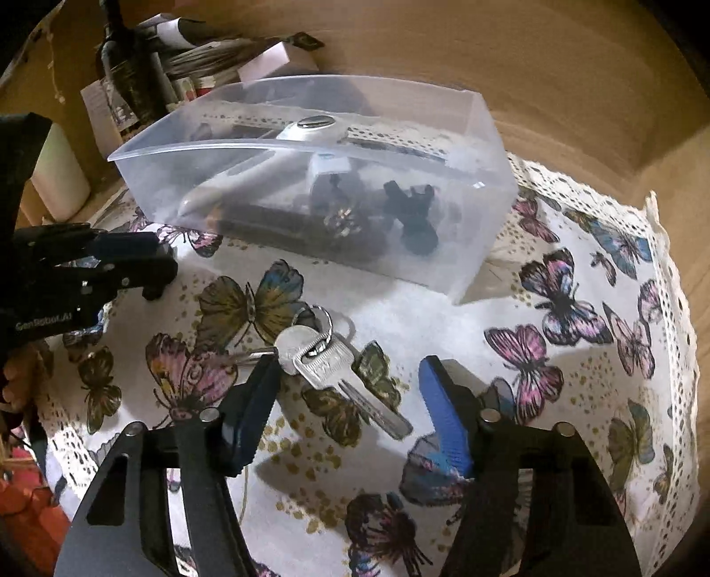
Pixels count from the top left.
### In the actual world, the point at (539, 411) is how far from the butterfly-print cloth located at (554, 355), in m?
I'd say 0.035m.

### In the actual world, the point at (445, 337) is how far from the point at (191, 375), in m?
I'd say 0.130m.

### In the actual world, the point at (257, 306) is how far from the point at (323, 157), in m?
I'd say 0.084m.

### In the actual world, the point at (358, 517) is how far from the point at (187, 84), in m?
I'd say 0.428m.

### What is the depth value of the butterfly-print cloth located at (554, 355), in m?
The camera is 0.119m from the butterfly-print cloth located at (554, 355).

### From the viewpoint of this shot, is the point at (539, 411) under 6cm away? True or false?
false

